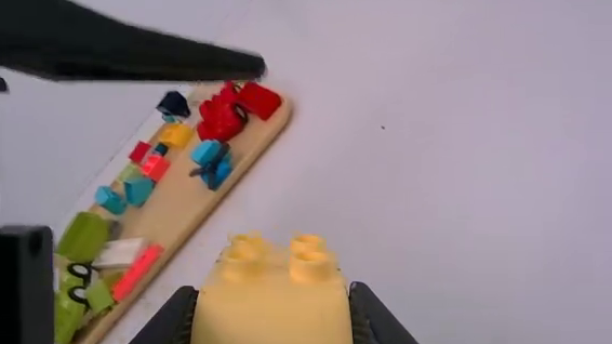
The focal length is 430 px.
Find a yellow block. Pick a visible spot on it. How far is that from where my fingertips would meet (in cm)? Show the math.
Where the fingertips would meet: pixel (270, 307), depth ~ 9.5 cm
Yellow block: pixel (271, 330), depth ~ 8.1 cm
Forward = object depth - fingertip depth = 8.1 - 9.5 = -1.4 cm
Right of the fingertips ~ 0.0 cm
Down from the fingertips ~ -0.1 cm
Total distance = sqrt(forward**2 + right**2 + down**2) = sqrt((-1.4)**2 + 0.0**2 + (-0.1)**2) = 1.4 cm
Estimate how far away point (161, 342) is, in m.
0.067
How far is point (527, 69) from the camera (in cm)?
30.7
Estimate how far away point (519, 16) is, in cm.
34.4
